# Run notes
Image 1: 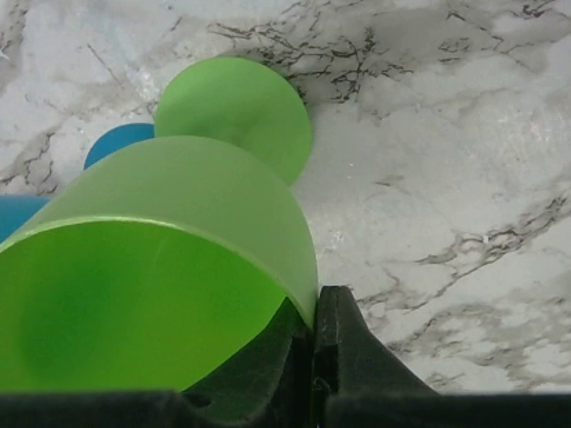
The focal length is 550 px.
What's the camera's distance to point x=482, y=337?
30.3 cm

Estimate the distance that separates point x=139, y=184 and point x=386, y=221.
18.8 cm

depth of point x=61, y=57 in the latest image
28.6 cm

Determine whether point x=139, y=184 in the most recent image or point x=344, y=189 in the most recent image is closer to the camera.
Point x=139, y=184 in the most recent image

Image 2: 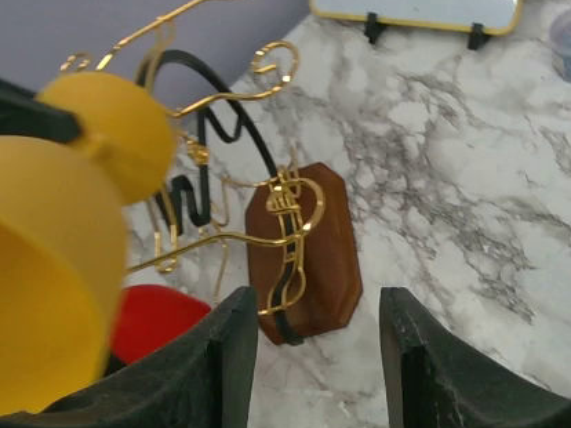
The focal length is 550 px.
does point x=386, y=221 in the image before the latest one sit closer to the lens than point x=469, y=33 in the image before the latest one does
No

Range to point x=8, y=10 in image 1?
28.2 cm

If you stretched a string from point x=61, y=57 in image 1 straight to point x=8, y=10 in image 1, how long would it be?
3.2 cm

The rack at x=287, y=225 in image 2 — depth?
65.3 cm

